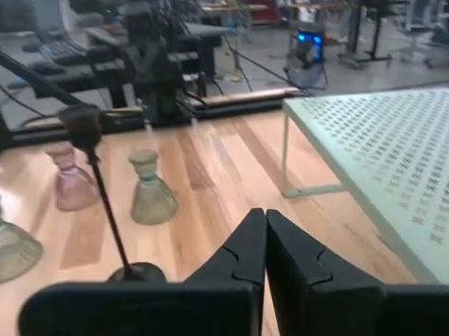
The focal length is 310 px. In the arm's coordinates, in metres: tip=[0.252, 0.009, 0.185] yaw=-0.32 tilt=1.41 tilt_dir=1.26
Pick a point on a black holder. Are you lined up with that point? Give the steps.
Black holder: at (90, 131)
Going straight down, the gripper lands: below the image
Offset right in the image ≈ -0.120 m
Offset up in the image ≈ 0.123 m
Image right, in the arm's axes = (cos(yaw), sin(yaw)) = (cos(-0.32), sin(-0.32)) = (0.949, -0.315)
Image up, in the arm's axes = (-sin(yaw), cos(yaw)) = (0.315, 0.949)
Move = offset right × image right + offset up × image up = -0.120 × (0.949, -0.315) + 0.123 × (0.315, 0.949) = (-0.075, 0.155) m
Goal = tip + move = (0.252, 0.009) + (-0.075, 0.155) = (0.177, 0.164) m
Length of the move = √((-0.075)² + 0.155²) = 0.172 m
Lined up (within 0.02 m)? 0.172 ≥ 0.02, so no
